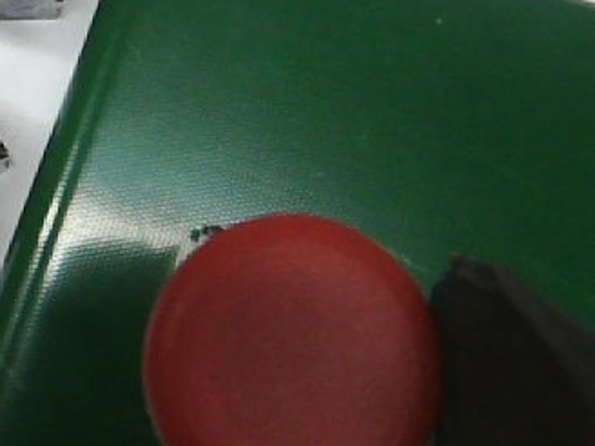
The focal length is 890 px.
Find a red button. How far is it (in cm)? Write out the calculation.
Position in the image: (292, 347)
Edge pixels: (144, 371), (438, 371)
Span in pixels = 438 - 144 = 294 px
Physical span ≈ 3.8 cm
Distance = focal length * physical span / span in pixels = 890 * 3.8 / 294 = 11.5 cm
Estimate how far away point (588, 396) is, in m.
0.084
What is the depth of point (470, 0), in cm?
20.3
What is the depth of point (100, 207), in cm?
18.8
